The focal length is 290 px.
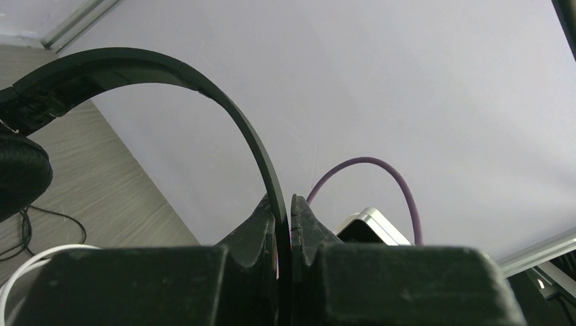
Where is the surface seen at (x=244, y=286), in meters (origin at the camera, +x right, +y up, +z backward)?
(-0.006, -0.018, -0.044)

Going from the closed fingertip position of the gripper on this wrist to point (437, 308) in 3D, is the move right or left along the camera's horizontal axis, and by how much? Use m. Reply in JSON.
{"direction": "right", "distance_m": 0.018}

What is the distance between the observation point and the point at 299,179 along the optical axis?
71.2 cm

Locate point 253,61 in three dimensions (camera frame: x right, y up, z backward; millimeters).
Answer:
(-75, 228, -645)

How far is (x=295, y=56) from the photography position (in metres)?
0.638

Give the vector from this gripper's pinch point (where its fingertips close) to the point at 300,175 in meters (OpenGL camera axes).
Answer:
(0.033, -0.008, -0.559)

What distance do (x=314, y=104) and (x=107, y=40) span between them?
19.08 inches

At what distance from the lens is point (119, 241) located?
53.0 centimetres

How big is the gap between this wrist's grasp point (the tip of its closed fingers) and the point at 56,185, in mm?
501

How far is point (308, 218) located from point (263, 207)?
0.023 m

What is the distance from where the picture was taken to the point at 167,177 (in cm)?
71.7

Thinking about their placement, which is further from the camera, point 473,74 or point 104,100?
point 104,100

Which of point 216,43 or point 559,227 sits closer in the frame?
point 216,43

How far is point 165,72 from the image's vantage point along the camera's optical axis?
0.117m

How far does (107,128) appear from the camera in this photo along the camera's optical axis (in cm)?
65.7

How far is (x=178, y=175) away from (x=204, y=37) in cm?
32.8

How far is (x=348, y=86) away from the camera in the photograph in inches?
25.52

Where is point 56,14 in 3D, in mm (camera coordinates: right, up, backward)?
(-470, 306, -591)

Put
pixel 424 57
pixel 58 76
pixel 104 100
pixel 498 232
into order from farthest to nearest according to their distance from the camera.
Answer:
pixel 498 232 → pixel 104 100 → pixel 424 57 → pixel 58 76

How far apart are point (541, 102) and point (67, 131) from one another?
978 mm

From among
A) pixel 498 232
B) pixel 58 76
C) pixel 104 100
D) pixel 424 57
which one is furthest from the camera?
pixel 498 232

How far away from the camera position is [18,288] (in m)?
0.349

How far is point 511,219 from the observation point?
0.713 m

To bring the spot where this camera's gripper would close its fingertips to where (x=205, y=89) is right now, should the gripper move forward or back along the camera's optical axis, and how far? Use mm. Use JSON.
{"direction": "back", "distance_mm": 36}

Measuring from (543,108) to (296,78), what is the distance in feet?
1.793

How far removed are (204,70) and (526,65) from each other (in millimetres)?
692

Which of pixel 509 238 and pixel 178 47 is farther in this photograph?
pixel 509 238
